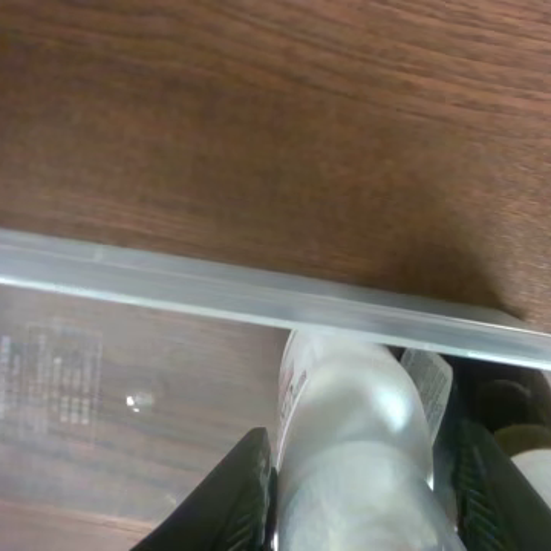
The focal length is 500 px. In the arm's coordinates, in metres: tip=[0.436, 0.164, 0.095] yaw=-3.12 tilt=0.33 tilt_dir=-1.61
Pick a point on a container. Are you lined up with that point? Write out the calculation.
Container: pixel (69, 358)
Where the gripper would land: (342, 456)
Gap right in the image ≈ -0.107 m
Gap up in the image ≈ -0.010 m, after correcting for the viewing angle (in raw pixels, the point is above the landing spot)
Image right, in the arm's axes = (cos(yaw), sin(yaw)) = (cos(-3.12), sin(-3.12)) = (-1.000, -0.022)
Image up, in the arm's axes = (-sin(yaw), cos(yaw)) = (0.022, -1.000)
Move = gap right * image right + gap up * image up = -0.107 * (-1.000, -0.022) + (-0.010) * (0.022, -1.000) = (0.107, 0.012) m
New position = tip + move = (0.436, 0.164) + (0.107, 0.012) = (0.543, 0.176) m
Length of the move = sqrt(0.107^2 + 0.012^2) = 0.108 m
Lined up (within 0.02 m)? 0.108 >= 0.02, so no
